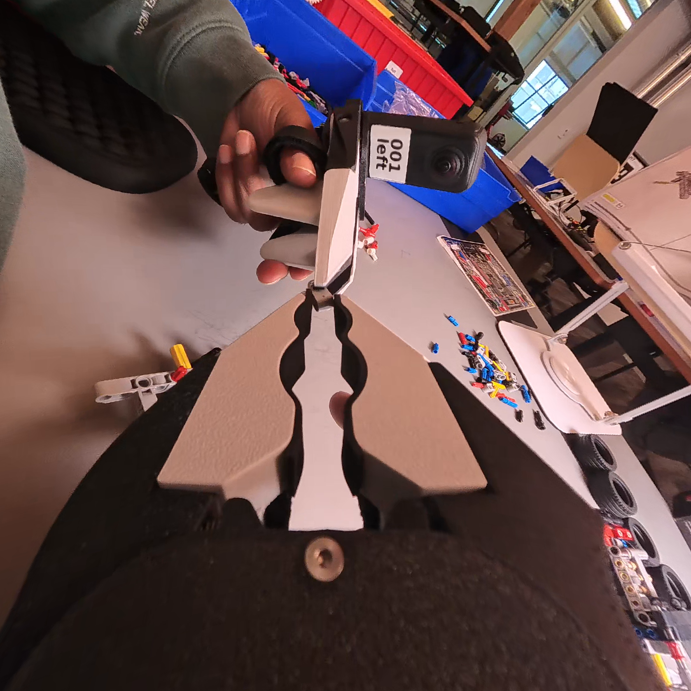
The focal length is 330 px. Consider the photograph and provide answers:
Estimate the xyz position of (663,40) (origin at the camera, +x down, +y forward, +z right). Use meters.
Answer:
(-3.410, 3.697, 3.493)

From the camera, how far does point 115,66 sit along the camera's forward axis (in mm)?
236

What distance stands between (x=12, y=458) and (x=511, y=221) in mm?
4377

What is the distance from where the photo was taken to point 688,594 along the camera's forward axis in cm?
36.6

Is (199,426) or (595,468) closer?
(199,426)

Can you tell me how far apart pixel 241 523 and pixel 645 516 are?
22.05 inches

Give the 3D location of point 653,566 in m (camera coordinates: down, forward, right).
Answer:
(0.214, 0.361, 0.299)

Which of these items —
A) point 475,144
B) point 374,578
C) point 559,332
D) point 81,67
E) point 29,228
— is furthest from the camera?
point 559,332

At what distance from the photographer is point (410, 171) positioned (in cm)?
24.6

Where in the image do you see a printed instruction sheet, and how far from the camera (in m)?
(485,276), 0.587 m

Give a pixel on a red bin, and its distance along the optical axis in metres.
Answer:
[389, 38], 0.650 metres

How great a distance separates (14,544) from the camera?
12.1 cm

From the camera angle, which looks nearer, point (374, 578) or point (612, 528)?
point (374, 578)

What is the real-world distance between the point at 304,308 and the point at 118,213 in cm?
19.4

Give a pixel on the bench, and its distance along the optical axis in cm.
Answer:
(102,273), 19.2 cm

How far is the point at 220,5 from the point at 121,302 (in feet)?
0.720

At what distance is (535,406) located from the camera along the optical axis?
43.0cm

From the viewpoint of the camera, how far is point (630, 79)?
13.032 ft

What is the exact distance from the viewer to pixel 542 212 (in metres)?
1.723

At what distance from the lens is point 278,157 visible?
17.3cm
